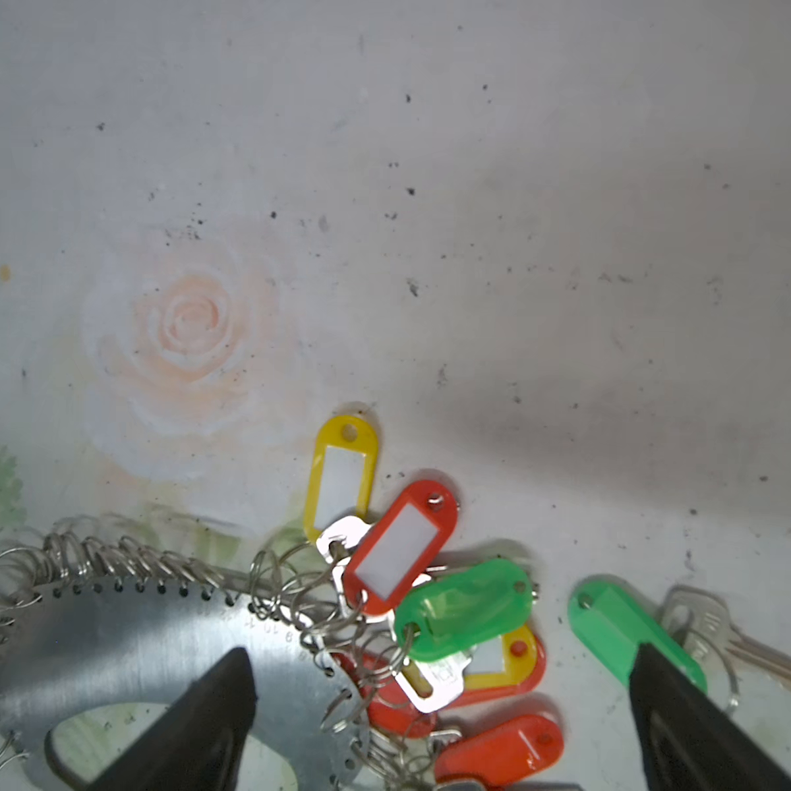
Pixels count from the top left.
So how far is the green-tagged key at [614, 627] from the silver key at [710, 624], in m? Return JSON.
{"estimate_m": 0.032}
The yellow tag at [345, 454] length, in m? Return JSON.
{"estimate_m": 0.038}
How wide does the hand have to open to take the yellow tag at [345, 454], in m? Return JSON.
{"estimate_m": 0.023}
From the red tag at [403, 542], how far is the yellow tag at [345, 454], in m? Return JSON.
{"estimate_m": 0.036}
